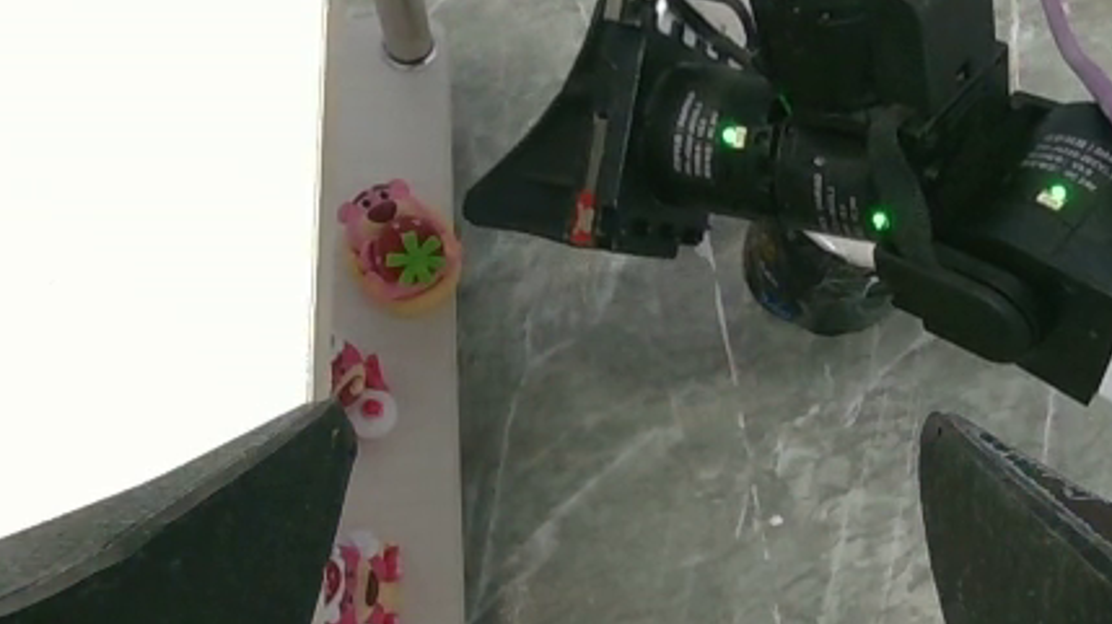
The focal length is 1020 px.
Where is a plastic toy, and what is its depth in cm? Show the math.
Position in the image: (400, 244)
Opposite edges: (368, 190), (435, 307)
Apparent size = sqrt((435 - 368)^2 + (307 - 190)^2) = 135 px
Actual size: about 6.3 cm
Depth = focal length * actual size / apparent size = 1020 * 6.3 / 135 = 47.6 cm
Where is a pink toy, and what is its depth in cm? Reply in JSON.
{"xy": [359, 381], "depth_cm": 43.6}
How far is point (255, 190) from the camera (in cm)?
20.0
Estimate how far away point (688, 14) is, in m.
0.39
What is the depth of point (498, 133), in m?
0.61
